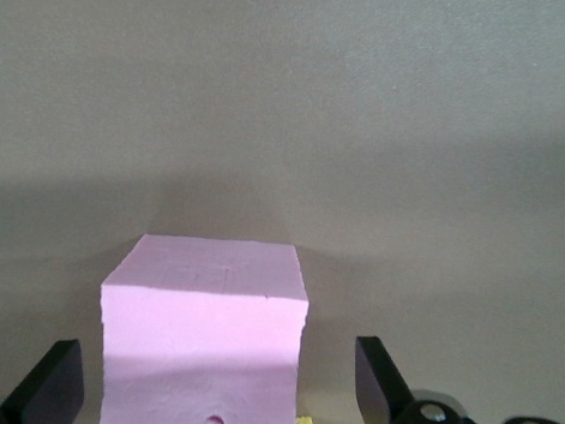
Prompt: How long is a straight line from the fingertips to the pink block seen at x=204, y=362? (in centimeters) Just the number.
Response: 2.9

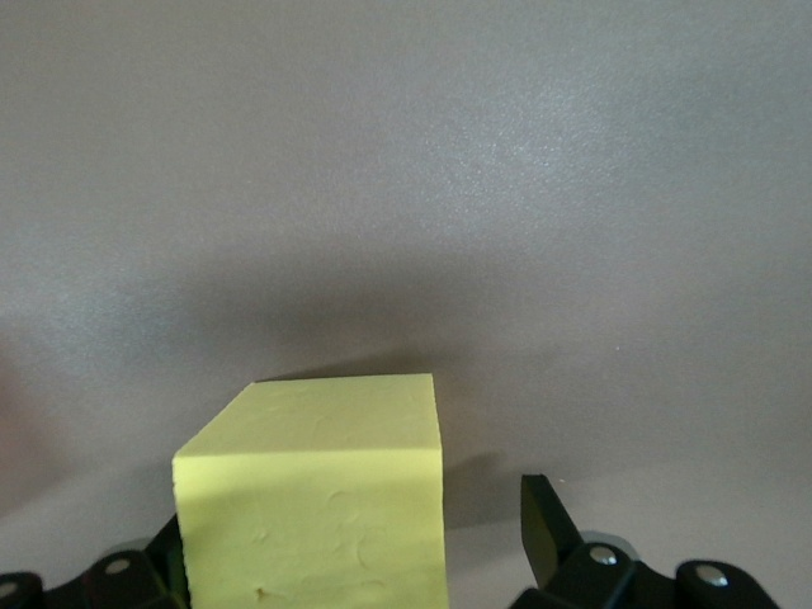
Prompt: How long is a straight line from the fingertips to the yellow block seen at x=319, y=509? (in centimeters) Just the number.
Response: 5.9

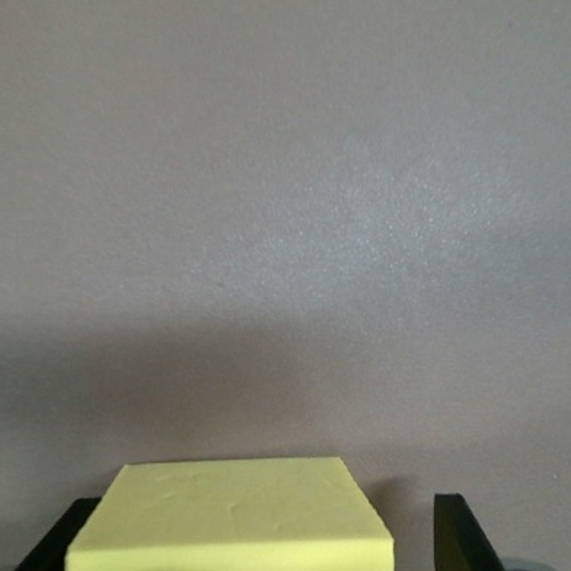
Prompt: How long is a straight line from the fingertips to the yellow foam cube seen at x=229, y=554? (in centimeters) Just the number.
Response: 5.8

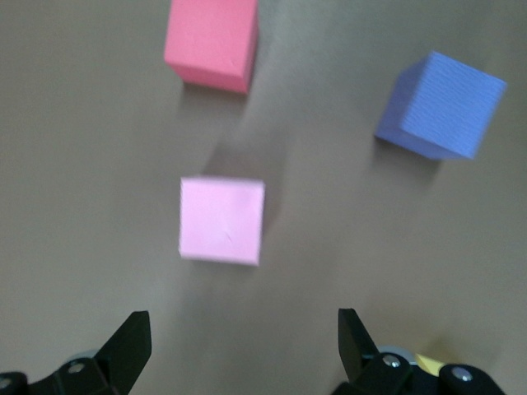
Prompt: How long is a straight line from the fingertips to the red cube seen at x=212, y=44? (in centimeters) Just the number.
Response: 18.6

